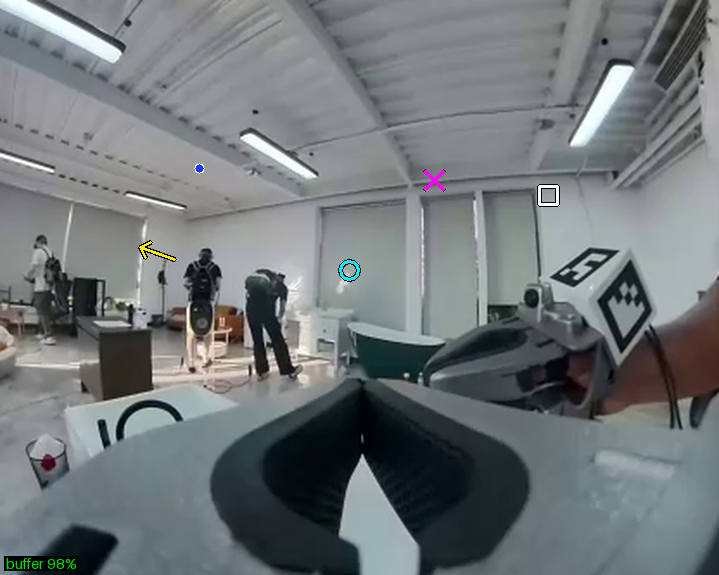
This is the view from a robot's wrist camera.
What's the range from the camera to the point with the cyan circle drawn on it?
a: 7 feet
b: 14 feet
b
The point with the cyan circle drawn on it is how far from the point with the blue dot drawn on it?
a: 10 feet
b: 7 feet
a
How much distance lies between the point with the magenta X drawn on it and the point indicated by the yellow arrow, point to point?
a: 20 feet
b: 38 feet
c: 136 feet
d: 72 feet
a
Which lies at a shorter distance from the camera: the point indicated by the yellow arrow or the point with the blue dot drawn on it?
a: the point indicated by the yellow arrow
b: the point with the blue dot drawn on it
b
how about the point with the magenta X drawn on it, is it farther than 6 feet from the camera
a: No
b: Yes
b
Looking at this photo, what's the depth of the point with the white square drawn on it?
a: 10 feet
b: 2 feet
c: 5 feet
a
